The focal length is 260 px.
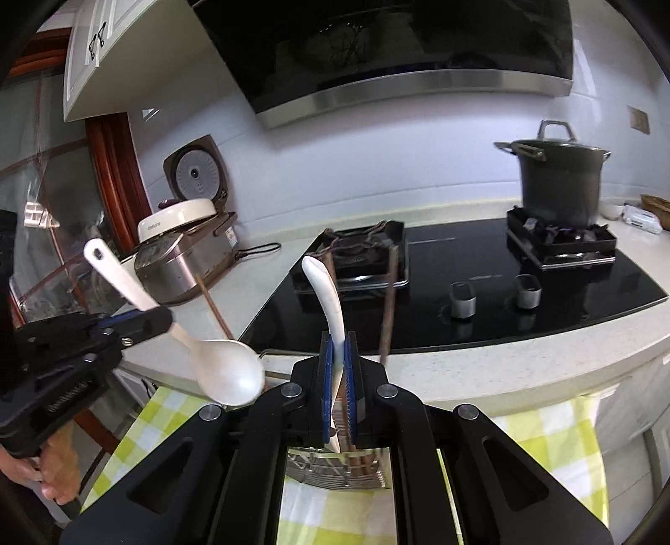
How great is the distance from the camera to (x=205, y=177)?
29.48 inches

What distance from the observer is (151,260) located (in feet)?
1.783

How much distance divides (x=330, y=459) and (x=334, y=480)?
76 mm

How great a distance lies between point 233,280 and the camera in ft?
2.214

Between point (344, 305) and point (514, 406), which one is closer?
point (514, 406)

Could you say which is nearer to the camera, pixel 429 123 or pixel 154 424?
pixel 154 424

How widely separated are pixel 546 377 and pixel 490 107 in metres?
0.701

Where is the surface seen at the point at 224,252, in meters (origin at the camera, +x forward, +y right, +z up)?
(0.710, -0.331, 0.074)

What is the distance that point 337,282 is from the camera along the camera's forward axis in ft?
1.530

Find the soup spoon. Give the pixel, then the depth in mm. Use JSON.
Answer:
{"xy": [331, 302], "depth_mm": 111}

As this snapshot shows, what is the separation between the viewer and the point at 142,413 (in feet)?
1.288

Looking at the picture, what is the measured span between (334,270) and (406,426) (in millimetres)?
394

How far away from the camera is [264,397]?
0.075 m

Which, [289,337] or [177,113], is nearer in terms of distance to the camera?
[289,337]

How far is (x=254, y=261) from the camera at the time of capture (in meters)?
0.759

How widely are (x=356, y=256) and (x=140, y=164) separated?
1.118 metres

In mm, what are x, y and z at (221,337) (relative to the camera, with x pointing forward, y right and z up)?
(434, -211, -110)

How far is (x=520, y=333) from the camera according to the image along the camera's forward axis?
259 mm
